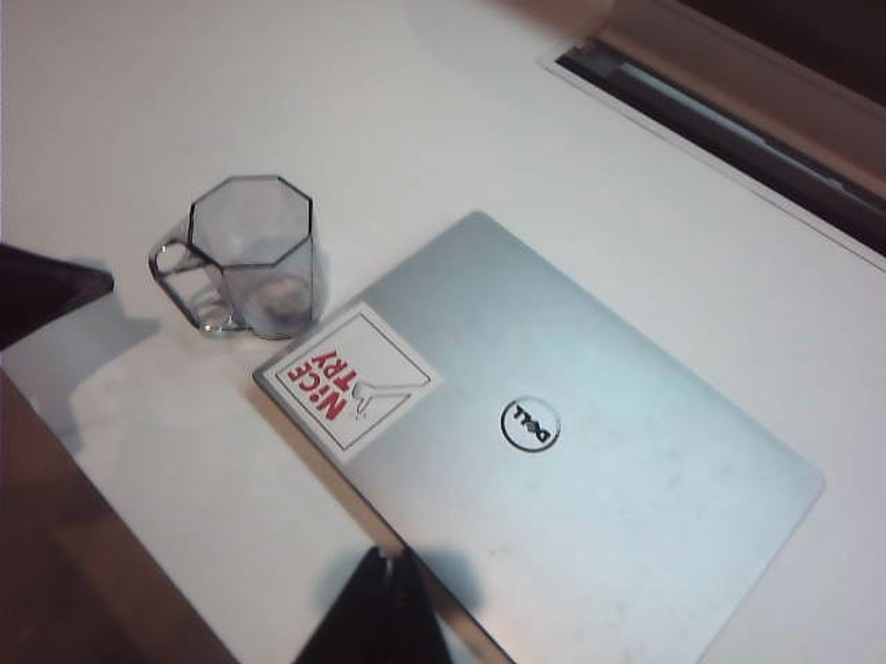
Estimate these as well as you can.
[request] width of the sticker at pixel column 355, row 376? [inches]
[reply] 3.6 in.
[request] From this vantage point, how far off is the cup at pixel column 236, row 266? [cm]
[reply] 38.4 cm.
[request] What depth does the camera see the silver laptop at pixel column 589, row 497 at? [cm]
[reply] 40.0 cm.
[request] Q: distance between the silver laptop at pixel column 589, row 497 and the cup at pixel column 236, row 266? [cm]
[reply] 26.2 cm.
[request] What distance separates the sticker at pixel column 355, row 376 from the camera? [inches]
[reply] 17.2 in.
